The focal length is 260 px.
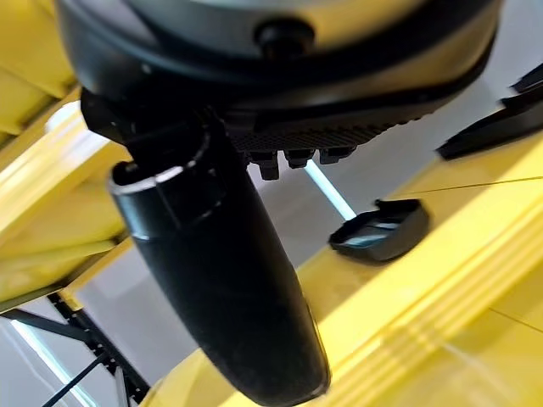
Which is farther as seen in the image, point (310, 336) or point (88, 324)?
point (88, 324)

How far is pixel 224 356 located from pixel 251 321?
0.051 feet

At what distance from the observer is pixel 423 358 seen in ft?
0.865

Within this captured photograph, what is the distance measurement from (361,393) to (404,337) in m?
0.073

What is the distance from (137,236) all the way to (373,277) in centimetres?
38.2

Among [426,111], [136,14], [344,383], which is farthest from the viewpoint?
[344,383]

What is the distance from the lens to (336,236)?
594 mm

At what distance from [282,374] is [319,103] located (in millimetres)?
73

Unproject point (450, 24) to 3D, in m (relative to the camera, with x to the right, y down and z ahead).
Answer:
(0.031, -0.033, 0.044)

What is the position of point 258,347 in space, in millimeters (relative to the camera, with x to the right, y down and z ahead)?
(-3, 36, 67)

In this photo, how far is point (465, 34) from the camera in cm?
4.7

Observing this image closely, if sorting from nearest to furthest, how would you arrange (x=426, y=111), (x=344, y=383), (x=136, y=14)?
1. (x=136, y=14)
2. (x=426, y=111)
3. (x=344, y=383)

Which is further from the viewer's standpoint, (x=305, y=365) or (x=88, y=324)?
(x=88, y=324)

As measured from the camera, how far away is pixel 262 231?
6.0 cm

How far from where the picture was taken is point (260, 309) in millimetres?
62

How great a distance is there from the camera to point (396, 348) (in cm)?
26.4

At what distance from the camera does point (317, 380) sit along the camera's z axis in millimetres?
80

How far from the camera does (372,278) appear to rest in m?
0.377

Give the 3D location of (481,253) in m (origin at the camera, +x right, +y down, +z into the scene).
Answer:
(0.231, 0.045, 0.278)

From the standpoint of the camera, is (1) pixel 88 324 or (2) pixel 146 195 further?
(1) pixel 88 324

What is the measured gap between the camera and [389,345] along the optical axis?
26.5 cm

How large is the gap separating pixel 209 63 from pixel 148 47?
0.011m
